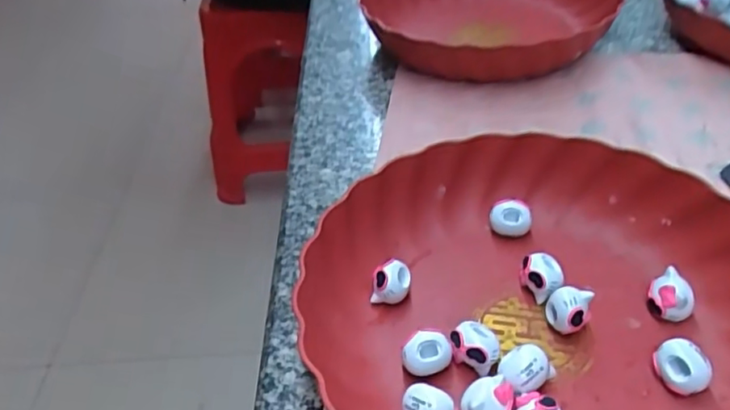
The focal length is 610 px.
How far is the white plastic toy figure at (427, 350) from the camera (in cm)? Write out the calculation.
Edges: (401, 353), (452, 353)
Actual size ≈ 2.7 cm
Size in pixels = 452 − 401 = 51 px
Distance from the camera = focal length × actual size / size in pixels = 610 × 2.7 / 51 = 32.3 cm
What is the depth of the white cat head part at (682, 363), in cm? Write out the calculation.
Edges: (653, 366), (711, 366)
Actual size ≈ 2.9 cm
Size in pixels = 711 − 653 = 58 px
Distance from the camera = focal length × actual size / size in pixels = 610 × 2.9 / 58 = 30.5 cm
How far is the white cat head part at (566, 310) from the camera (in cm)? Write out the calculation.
Edges: (544, 309), (589, 309)
Actual size ≈ 2.4 cm
Size in pixels = 589 − 544 = 45 px
Distance from the camera = focal length × actual size / size in pixels = 610 × 2.4 / 45 = 32.5 cm
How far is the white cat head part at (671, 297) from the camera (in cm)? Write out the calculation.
Edges: (654, 279), (688, 317)
Actual size ≈ 2.8 cm
Size in pixels = √((688 − 654)² + (317 − 279)²) = 51 px
Distance from the camera = focal length × actual size / size in pixels = 610 × 2.8 / 51 = 33.5 cm
